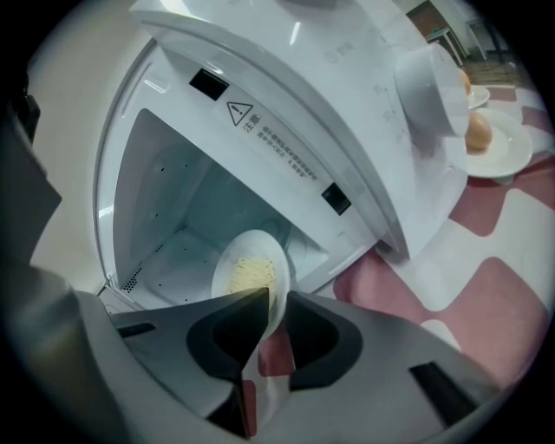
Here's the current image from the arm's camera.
whats closer to the camera the spot at [306, 257] or the spot at [180, 279]
(A) the spot at [180, 279]
(B) the spot at [306, 257]
Answer: B
Is the spot at [369, 292] nearer than 5 cm to the camera or not?
(A) No
(B) Yes
Answer: A
depth from camera for the spot at [168, 302]
(A) 40.5 cm
(B) 88.9 cm
(C) 18.4 cm
Answer: C
Report the point-to-point distance between the spot at [229, 144] and the spot at [369, 292].
(A) 29.7 cm
(B) 57.4 cm
(C) 15.4 cm
(D) 7.9 cm
Answer: C
Who's farther from the camera here, the spot at [335, 254] or the spot at [229, 144]?
(A) the spot at [229, 144]
(B) the spot at [335, 254]
Answer: B
How far back from the lens is the spot at [372, 218]?
(A) 7.9 cm
(B) 5.1 cm
Answer: A
Any idea how far the spot at [180, 279] is from the spot at [306, 257]?
(A) 29.6 cm
(B) 15.9 cm
Answer: A
